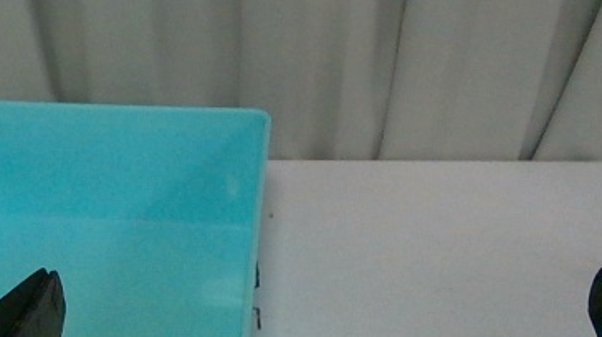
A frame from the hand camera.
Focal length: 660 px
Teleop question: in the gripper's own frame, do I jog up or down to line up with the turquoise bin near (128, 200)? Down.
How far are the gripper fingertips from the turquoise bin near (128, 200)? 421 millimetres.
